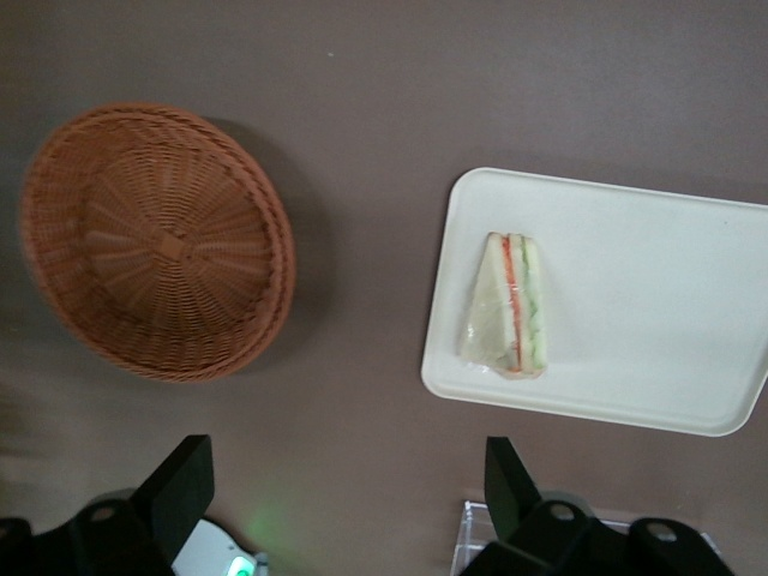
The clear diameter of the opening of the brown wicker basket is 273 millimetres.
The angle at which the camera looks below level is 71°.
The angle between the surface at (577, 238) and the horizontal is 0°.
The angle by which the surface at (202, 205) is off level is 1°.
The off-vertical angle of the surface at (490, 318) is 12°.
